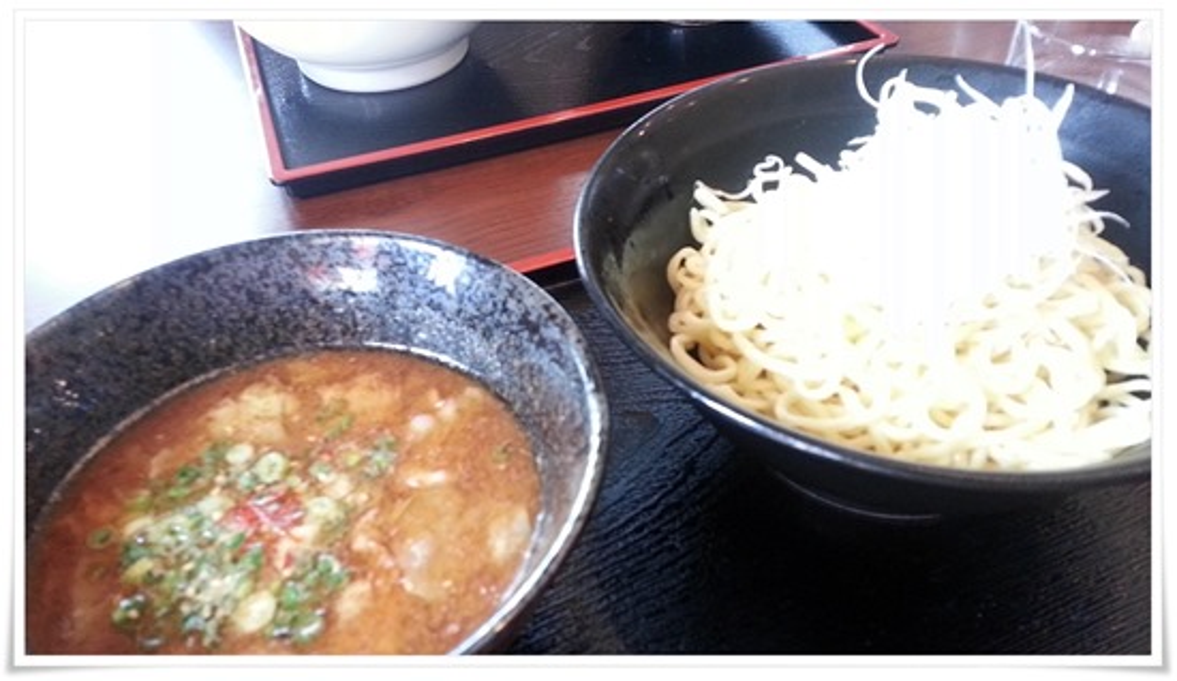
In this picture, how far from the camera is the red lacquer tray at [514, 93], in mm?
635 millimetres

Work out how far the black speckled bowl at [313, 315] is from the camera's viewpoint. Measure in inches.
17.6 inches

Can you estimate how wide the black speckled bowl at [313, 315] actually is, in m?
0.182 metres

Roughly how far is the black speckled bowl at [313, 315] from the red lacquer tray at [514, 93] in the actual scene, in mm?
224 millimetres

